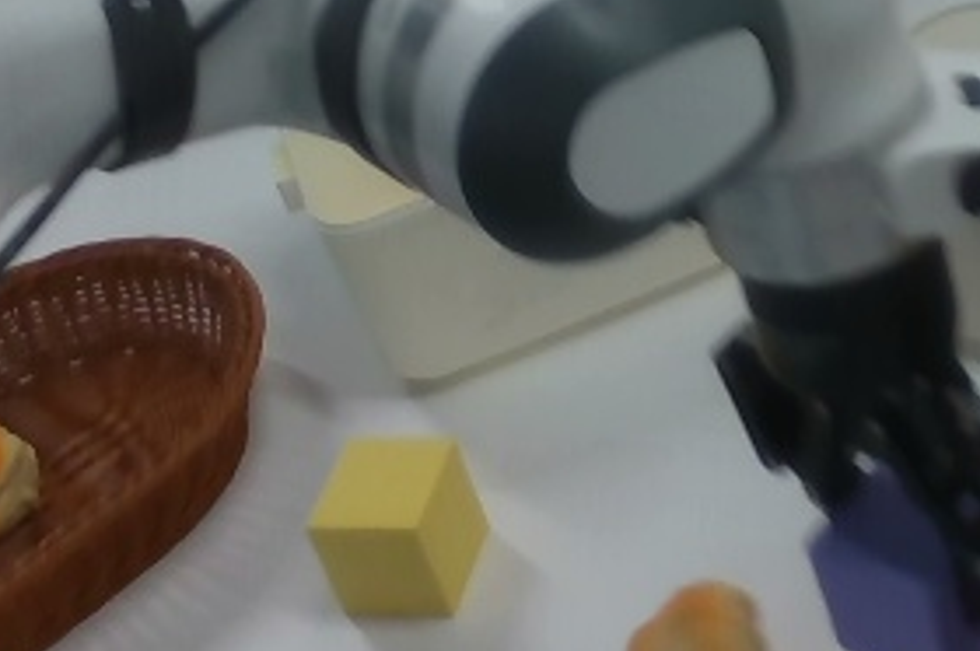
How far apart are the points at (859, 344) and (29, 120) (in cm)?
28.0
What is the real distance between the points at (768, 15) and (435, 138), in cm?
10.5
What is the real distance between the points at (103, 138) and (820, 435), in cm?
28.9
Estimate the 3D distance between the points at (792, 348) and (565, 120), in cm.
17.1
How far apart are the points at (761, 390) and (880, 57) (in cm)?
18.5
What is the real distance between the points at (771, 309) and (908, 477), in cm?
9.0
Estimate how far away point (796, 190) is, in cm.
67.8
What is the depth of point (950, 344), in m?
0.734
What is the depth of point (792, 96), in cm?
65.8
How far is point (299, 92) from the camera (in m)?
0.681
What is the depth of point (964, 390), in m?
0.745
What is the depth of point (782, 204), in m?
0.681
